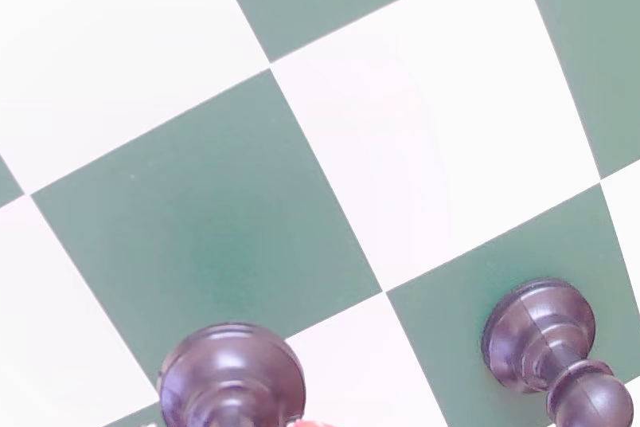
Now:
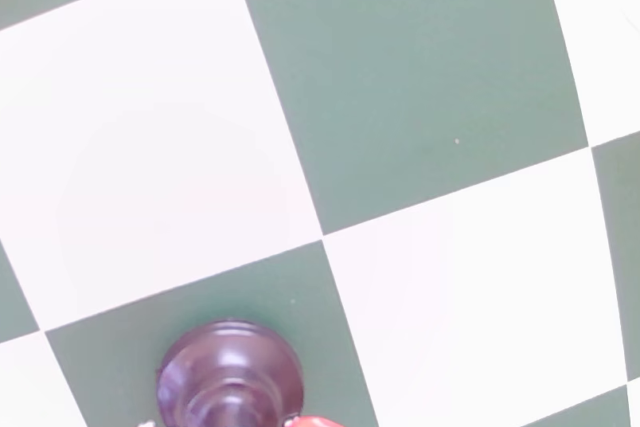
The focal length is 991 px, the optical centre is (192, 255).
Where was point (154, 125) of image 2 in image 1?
out of view
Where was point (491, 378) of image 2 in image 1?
[108, 81]
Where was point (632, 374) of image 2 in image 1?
[280, 60]
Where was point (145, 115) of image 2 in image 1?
out of view
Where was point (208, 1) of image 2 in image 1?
out of view
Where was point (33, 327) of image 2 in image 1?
out of view
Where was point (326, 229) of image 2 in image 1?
out of view
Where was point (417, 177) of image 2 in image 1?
out of view
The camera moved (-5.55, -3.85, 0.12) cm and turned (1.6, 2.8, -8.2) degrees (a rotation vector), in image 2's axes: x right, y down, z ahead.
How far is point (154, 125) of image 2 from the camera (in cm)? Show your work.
In image 1: out of view, so can't triangulate
Depth by eye ≈ 11.6 cm
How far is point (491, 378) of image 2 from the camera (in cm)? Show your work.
In image 1: (108, 81)
Lens distortion: too large to triangulate
Depth by eye ≈ 12.9 cm
